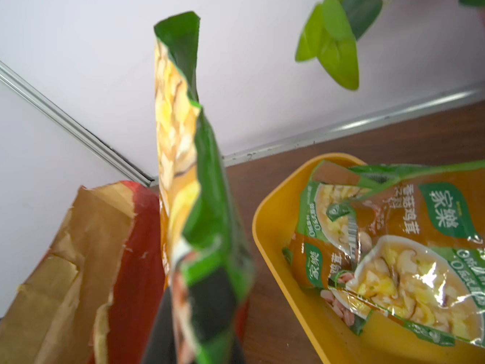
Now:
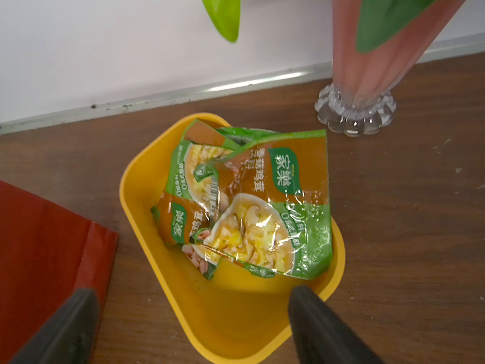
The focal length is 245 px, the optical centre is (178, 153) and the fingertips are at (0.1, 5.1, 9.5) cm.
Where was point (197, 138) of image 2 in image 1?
[327, 179]
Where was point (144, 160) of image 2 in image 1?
[273, 202]
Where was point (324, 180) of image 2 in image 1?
out of view
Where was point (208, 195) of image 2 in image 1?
[346, 236]
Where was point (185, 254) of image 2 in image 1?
[325, 300]
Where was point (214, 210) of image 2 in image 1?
[354, 253]
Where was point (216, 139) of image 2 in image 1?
[349, 178]
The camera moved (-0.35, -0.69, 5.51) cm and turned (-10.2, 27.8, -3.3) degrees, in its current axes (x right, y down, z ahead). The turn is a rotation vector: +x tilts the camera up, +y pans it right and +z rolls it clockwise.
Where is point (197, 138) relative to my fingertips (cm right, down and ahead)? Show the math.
Same point in image 1: (327, 179)
Lens distortion: small
Corrected for the turn = (327, 179) rotated by (10.2, -27.8, 3.3) degrees = (192, 138)
Parallax in x = 192 - 197 = -5 px, too small to triangulate
Estimated depth ~ 30.0 cm
Right of the camera ~ 2.3 cm
Down from the camera ~ -1.6 cm
From the fingertips = (right, down, depth) - fingertips = (2.3, -1.6, 30.0) - (0.1, 5.1, 9.5) = (2.2, -6.7, 20.5) cm
Between the fingers? no
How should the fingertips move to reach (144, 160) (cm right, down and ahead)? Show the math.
Same point in image 1: (273, 202)
Lens distortion: small
Corrected for the turn = (273, 202) rotated by (10.2, -27.8, 3.3) degrees = (147, 157)
Parallax in x = 147 - 144 = 3 px, too small to triangulate
Estimated depth ~ 33.7 cm
Right of the camera = (x - centre x) * depth / focal length = (144 - 178) * 33.7 / 245 = -4.7 cm
Down from the camera = (y - centre y) * depth / focal length = (160 - 153) * 33.7 / 245 = 1.0 cm
From the fingertips = (right, down, depth) - fingertips = (-4.7, 1.0, 33.7) - (0.1, 5.1, 9.5) = (-4.8, -4.1, 24.2) cm
Between the fingers? no
